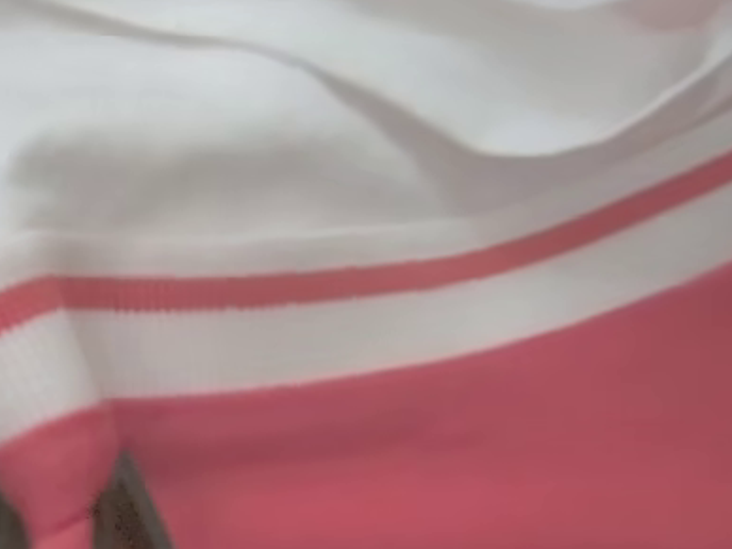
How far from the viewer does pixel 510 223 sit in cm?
12.9

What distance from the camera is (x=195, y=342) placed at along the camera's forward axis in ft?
0.347

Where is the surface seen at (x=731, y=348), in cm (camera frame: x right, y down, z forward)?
(4.4, 1.0, 13.6)

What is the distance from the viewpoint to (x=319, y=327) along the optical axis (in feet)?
0.374

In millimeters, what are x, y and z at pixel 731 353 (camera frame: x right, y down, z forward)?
(44, 11, 135)

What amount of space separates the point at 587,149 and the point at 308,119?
3.5cm

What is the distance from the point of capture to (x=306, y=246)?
0.382ft

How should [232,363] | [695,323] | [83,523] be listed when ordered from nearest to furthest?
[83,523] → [232,363] → [695,323]

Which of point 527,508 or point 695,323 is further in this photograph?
point 695,323

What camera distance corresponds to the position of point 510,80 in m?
0.133

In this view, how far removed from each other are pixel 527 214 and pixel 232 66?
41 mm

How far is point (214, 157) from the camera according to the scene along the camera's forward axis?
0.112 m

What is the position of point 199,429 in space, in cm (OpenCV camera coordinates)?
(-1.8, 1.7, 10.2)

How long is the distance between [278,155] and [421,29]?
28 millimetres

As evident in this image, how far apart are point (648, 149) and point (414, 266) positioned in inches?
1.37

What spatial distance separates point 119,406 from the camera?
98mm

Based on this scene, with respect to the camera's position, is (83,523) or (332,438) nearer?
(83,523)

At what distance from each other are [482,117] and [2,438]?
7.4cm

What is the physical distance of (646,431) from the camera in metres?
0.124

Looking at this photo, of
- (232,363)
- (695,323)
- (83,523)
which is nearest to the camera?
(83,523)

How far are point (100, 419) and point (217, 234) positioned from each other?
33 mm

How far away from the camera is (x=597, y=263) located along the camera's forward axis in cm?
13.3

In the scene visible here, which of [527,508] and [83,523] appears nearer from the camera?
[83,523]
